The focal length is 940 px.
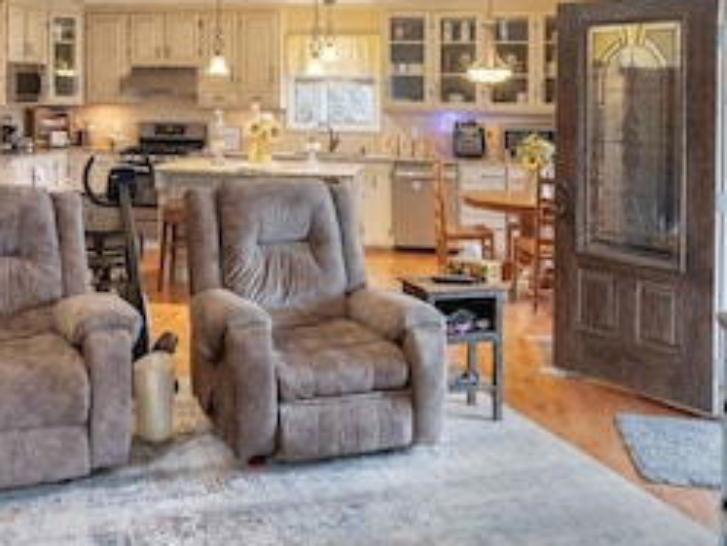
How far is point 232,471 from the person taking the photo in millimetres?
3729

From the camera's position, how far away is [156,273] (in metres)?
7.53

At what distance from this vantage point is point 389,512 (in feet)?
11.4

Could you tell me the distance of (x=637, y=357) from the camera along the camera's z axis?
4.95 metres

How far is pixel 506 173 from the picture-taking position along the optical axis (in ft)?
26.8

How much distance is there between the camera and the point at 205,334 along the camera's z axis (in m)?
3.86

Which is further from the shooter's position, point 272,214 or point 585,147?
point 585,147

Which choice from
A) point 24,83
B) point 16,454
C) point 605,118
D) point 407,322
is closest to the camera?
point 16,454

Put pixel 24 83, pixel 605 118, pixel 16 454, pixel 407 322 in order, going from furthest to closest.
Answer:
pixel 24 83 > pixel 605 118 > pixel 407 322 > pixel 16 454

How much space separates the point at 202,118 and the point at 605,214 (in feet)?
16.1

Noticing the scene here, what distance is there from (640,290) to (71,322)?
2.80 metres

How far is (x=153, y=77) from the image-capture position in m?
8.77

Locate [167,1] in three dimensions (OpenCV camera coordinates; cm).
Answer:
(-177, -246, 816)

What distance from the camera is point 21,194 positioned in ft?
12.9

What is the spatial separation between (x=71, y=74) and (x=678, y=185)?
5867 millimetres

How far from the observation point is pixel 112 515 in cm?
329

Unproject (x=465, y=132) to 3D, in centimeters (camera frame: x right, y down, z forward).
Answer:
(91, -131, 880)

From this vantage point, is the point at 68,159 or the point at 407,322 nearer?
the point at 407,322

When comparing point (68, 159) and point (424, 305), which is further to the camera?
point (68, 159)

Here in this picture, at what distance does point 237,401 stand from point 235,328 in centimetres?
27

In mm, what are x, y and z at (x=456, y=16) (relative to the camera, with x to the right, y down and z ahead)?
(848, -2403, 8735)

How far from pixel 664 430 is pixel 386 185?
183 inches

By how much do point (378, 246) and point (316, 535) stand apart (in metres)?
5.67
